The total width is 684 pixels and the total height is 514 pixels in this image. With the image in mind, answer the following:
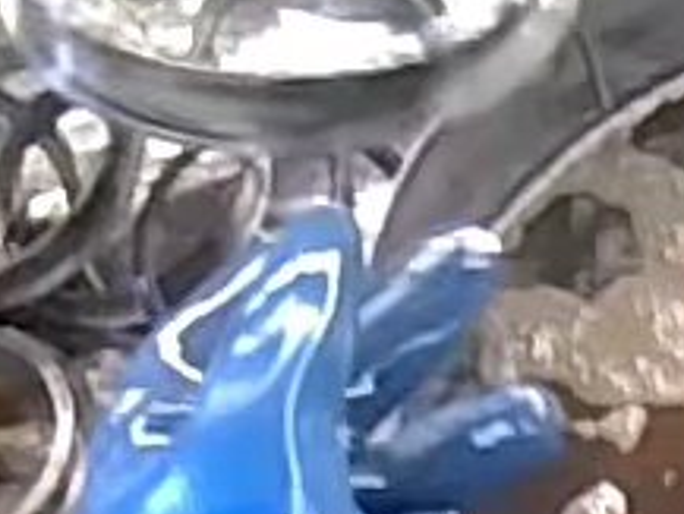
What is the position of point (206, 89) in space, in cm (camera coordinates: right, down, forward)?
(-4.0, -5.0, 55.0)

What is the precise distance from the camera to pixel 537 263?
811 millimetres

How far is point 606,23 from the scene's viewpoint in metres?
0.730

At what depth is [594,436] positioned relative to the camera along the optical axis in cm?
68.3

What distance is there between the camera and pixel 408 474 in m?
0.435

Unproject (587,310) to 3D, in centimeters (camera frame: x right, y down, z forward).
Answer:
(9.5, 2.1, 72.2)

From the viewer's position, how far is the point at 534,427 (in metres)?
0.433

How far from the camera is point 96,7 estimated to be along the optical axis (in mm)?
1274

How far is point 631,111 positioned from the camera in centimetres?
79.0

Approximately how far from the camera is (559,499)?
666mm

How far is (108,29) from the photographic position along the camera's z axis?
126.6cm
